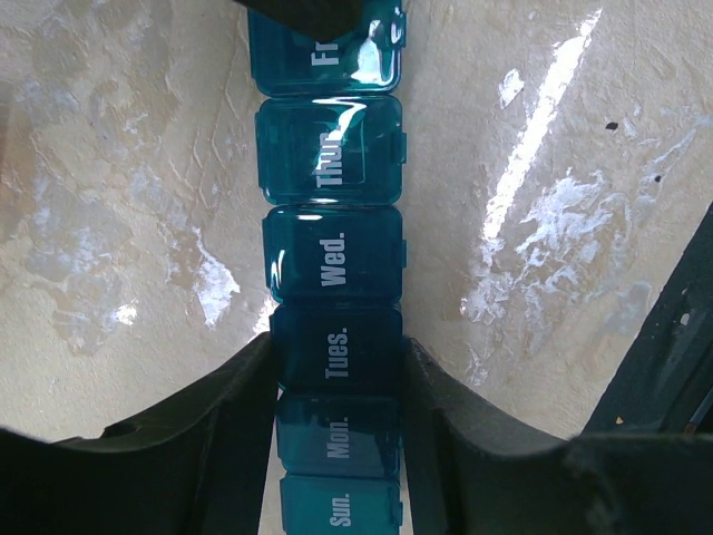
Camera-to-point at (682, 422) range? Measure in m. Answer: Somewhere near 0.149 meters.
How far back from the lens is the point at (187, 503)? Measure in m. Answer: About 0.068 meters from the camera.
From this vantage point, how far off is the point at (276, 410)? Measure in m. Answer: About 0.134 meters from the camera.
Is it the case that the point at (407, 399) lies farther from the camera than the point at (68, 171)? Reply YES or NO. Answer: NO
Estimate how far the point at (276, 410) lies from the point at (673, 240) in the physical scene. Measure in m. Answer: My estimate is 0.135 meters.
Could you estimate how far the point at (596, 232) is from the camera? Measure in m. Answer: The point at (596, 232) sits about 0.137 meters away.
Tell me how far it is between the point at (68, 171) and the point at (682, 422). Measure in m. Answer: I'd say 0.230 meters.
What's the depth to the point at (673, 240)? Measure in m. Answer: 0.135 meters or so.
